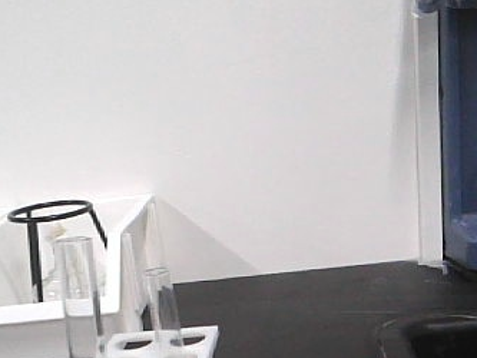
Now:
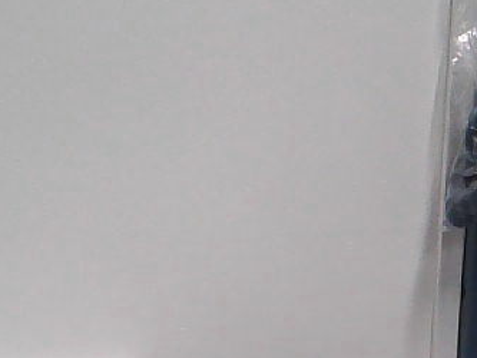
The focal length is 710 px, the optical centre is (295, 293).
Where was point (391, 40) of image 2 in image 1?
out of view
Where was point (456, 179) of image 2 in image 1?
out of view
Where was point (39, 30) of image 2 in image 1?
out of view
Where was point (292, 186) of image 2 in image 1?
[275, 5]
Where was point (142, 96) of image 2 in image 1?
out of view
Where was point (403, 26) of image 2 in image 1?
out of view
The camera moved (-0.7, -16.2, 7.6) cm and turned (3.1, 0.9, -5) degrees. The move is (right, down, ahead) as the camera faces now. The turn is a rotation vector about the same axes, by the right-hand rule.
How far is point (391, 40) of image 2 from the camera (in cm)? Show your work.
In image 1: out of view, so can't triangulate
Depth by eye ≈ 67.5 cm
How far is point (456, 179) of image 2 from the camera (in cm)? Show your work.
In image 1: out of view, so can't triangulate
Depth by eye ≈ 63.0 cm
